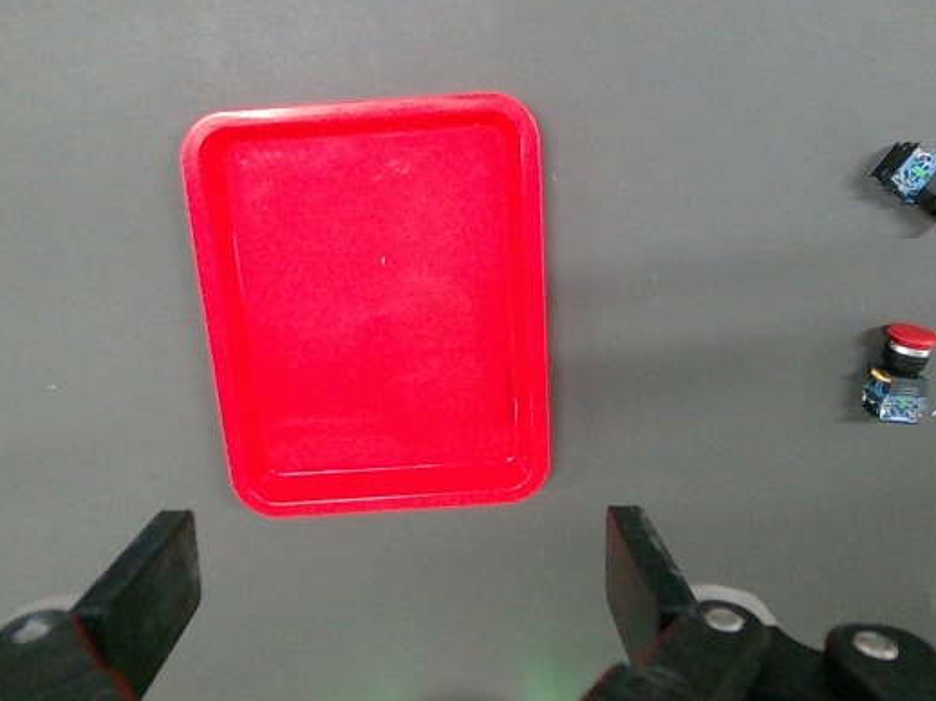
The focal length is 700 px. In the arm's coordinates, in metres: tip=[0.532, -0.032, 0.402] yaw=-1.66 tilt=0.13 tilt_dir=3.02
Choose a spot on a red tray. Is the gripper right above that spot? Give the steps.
Red tray: at (367, 232)
Where the gripper would land: (437, 259)
Gap right in the image ≈ -0.054 m
Gap up in the image ≈ 0.023 m
Image right, in the arm's axes = (cos(yaw), sin(yaw)) = (cos(-1.66), sin(-1.66)) = (-0.089, -0.996)
Image up, in the arm's axes = (-sin(yaw), cos(yaw)) = (0.996, -0.089)
Move = gap right × image right + gap up × image up = -0.054 × (-0.089, -0.996) + 0.023 × (0.996, -0.089) = (0.028, 0.052) m
New position = tip + move = (0.532, -0.032) + (0.028, 0.052) = (0.560, 0.020) m
Length of the move = √(0.028² + 0.052²) = 0.059 m
Lined up (within 0.02 m)? 0.059 ≥ 0.02, so no
